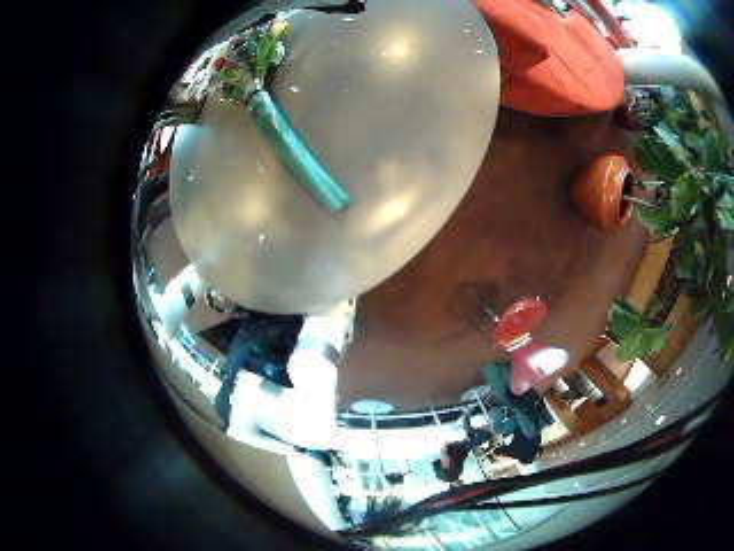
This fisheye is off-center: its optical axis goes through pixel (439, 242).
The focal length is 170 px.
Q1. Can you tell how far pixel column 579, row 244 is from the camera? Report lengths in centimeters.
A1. 160.4

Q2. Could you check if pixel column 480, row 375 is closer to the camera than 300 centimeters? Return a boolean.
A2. True

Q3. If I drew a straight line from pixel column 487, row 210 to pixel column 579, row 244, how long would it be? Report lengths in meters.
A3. 1.331

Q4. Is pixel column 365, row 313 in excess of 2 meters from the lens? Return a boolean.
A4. False

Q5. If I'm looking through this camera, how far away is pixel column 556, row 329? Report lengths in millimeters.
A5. 2151

